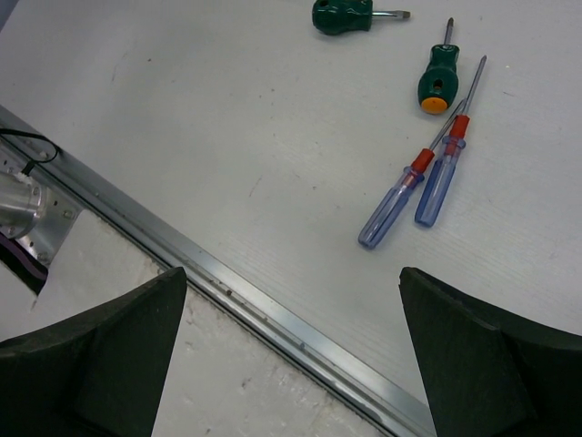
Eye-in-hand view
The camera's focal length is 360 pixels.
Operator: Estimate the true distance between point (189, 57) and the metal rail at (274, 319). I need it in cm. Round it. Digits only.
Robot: 32
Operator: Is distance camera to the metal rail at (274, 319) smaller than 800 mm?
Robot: yes
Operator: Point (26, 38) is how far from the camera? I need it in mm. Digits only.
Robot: 531
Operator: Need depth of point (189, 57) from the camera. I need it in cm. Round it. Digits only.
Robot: 43
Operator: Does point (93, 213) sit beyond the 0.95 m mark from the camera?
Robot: no
